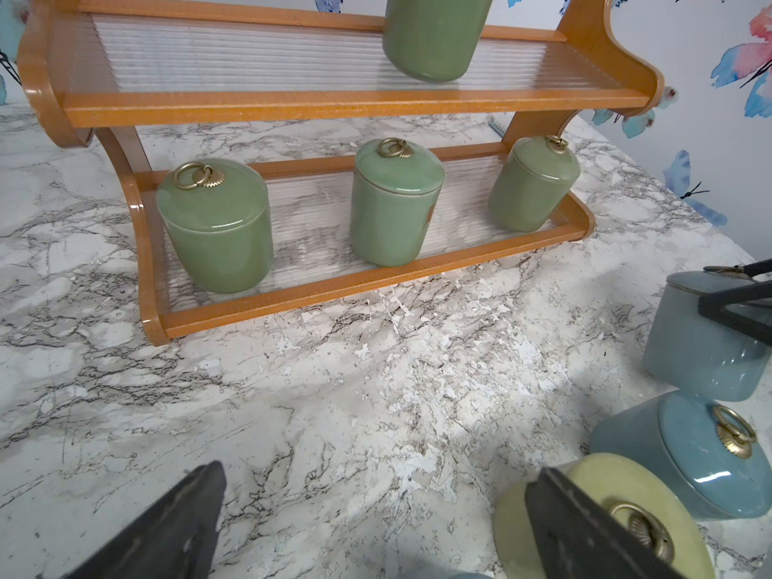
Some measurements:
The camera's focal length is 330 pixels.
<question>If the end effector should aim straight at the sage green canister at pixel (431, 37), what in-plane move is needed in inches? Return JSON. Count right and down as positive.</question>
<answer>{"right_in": 1.7, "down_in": -5.4}</answer>
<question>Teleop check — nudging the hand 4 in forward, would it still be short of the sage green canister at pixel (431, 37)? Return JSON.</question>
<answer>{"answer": true}</answer>
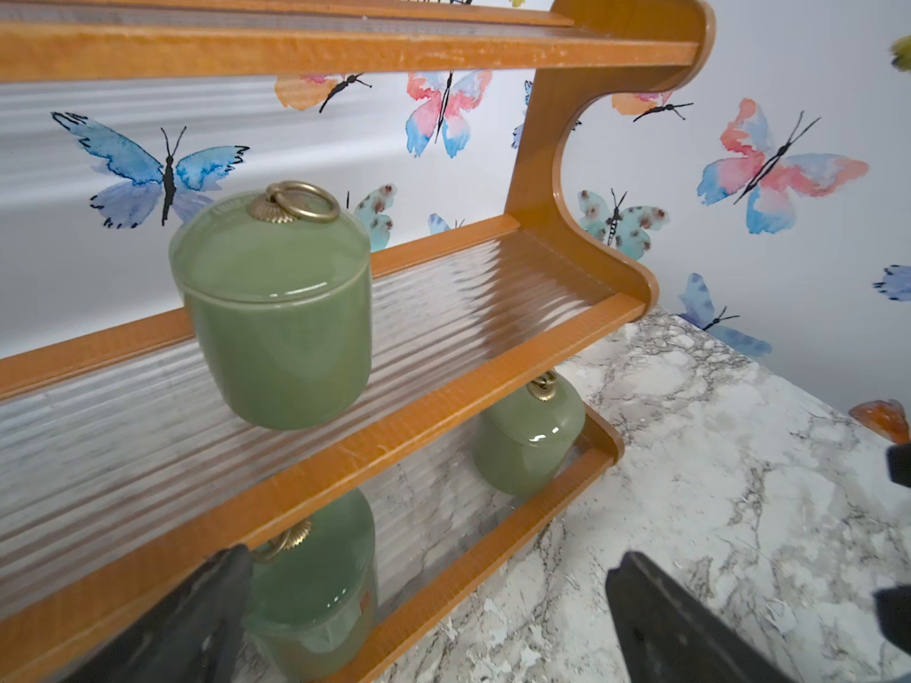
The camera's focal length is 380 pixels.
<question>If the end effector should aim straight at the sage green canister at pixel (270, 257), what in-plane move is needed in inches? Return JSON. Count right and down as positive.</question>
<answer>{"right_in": -2.2, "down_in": -2.1}</answer>
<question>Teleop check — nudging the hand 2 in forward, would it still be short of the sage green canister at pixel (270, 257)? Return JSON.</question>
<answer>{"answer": true}</answer>
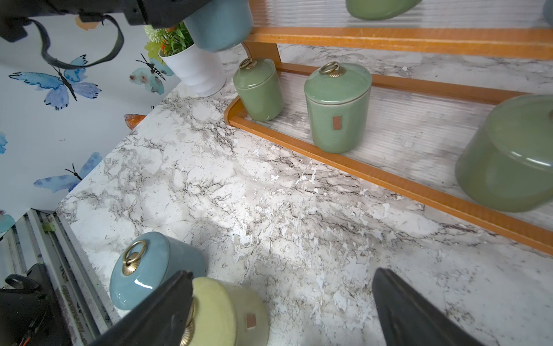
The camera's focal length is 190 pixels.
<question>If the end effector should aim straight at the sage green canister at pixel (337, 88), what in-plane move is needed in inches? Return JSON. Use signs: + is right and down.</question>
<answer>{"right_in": 2.6, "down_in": -2.7}</answer>
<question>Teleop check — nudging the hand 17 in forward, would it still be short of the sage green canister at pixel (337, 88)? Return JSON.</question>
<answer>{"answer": false}</answer>
